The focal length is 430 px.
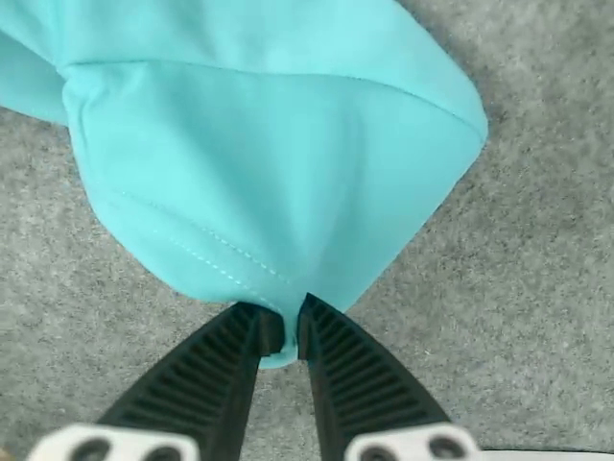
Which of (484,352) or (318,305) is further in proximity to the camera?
(484,352)

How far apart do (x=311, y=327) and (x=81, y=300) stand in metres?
0.16

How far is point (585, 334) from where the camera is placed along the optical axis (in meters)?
0.25

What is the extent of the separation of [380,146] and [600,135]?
12.0cm

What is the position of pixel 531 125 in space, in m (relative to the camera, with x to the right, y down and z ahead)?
(0.103, -0.051, 0.208)

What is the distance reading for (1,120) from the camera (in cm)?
18.8

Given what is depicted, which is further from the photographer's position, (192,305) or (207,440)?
(192,305)

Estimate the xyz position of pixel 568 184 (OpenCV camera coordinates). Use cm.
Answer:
(12.8, -2.3, 22.0)

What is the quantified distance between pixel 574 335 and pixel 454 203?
115 millimetres

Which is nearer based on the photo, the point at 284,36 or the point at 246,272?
the point at 246,272

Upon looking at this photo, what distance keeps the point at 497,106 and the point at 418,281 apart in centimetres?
9.5

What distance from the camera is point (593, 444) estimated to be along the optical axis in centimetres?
28.4

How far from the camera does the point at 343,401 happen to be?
3.50 inches

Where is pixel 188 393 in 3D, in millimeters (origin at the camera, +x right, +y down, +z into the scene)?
(-26, 33, 88)

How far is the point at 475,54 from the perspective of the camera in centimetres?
19.5

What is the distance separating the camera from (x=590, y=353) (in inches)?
10.18

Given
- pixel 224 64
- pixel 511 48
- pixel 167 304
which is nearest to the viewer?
pixel 224 64

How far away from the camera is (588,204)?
22.5 centimetres

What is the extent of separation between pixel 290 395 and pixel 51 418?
0.438ft

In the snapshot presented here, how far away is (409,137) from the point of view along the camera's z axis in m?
0.18

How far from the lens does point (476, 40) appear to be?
0.19m

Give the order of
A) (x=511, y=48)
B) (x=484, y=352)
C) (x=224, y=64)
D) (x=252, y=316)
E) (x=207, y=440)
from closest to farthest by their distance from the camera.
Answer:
(x=207, y=440) < (x=252, y=316) < (x=224, y=64) < (x=511, y=48) < (x=484, y=352)

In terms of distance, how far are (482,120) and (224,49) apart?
10.7cm
